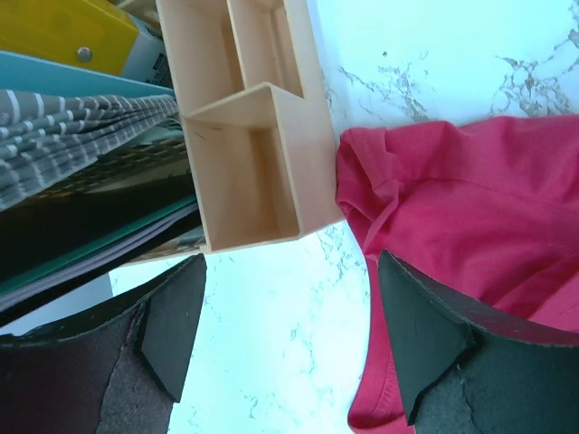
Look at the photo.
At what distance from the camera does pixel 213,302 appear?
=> around 33.0 cm
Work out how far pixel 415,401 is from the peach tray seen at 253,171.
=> around 19.9 cm
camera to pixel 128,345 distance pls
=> around 8.0 cm
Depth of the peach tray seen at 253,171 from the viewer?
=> around 26.9 cm
